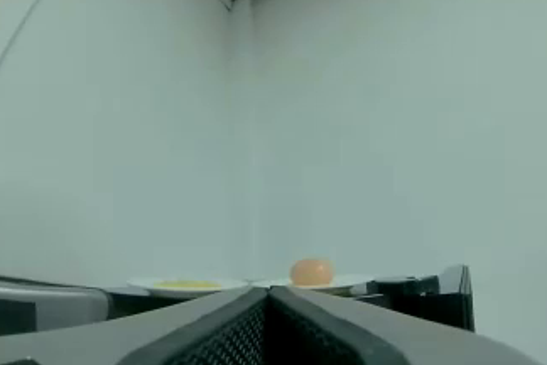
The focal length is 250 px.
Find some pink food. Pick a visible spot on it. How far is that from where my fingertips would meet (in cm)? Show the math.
Where the fingertips would meet: pixel (259, 281), depth ≈ 10.7 cm
Pink food: pixel (313, 271), depth ≈ 30.8 cm
Forward = object depth - fingertip depth = 30.8 - 10.7 = 20.1 cm
Right of the fingertips ≈ 5.5 cm
Down from the fingertips ≈ 8.7 cm
Total distance = √(forward² + right² + down²) = √(20.1² + 5.5² + 8.7²) = 22.6 cm
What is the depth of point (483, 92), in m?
0.77
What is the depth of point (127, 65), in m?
0.82
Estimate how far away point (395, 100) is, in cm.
93.8
